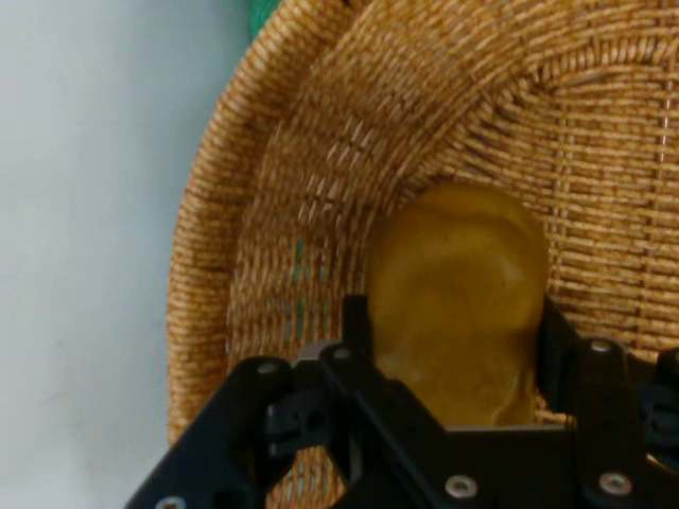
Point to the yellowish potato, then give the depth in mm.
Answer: (462, 298), 170 millimetres
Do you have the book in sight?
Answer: no
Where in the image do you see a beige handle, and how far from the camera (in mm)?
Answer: I don't see any beige handle in this image.
